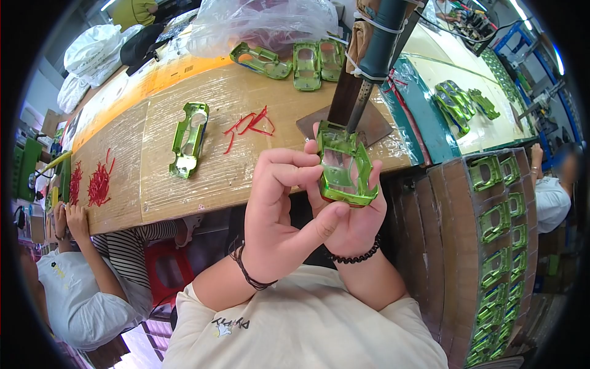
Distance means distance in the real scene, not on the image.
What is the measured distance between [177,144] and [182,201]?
0.10m

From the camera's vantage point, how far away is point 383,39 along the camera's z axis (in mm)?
100

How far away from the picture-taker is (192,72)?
0.33 meters

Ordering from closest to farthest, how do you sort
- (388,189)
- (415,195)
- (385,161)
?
(385,161)
(415,195)
(388,189)

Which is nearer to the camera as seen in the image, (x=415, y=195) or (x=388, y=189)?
(x=415, y=195)

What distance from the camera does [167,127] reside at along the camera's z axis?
0.30m

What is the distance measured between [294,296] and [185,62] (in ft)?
1.93

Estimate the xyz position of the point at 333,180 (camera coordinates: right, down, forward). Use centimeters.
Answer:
(3.3, -1.2, 19.9)

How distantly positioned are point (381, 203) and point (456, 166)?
0.16m

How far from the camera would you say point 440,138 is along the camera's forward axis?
329 mm

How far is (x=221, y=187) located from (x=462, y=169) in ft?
1.23

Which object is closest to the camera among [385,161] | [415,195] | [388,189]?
[385,161]

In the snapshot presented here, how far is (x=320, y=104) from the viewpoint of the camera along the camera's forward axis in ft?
1.05

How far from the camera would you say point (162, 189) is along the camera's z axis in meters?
0.28

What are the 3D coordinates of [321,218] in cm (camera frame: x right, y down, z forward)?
(1.6, 2.2, 15.1)

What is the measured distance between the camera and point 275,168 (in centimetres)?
14.5

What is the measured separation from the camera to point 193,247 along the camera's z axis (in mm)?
984

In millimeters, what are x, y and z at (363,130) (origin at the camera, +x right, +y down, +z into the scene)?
(106, -106, 306)

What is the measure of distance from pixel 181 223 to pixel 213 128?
71.3 cm

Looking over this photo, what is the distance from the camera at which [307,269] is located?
40.6 cm

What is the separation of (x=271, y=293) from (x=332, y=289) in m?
0.11
